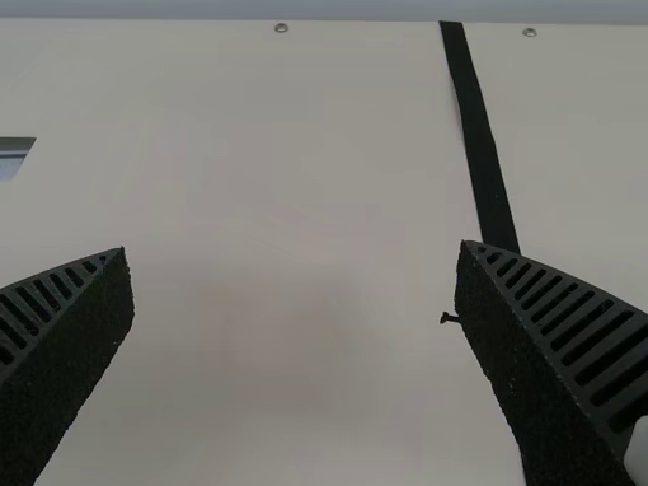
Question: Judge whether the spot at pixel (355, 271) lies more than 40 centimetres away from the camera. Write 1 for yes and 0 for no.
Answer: 0

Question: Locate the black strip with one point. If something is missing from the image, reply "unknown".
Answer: (480, 138)

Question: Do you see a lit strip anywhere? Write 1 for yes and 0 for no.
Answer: 0

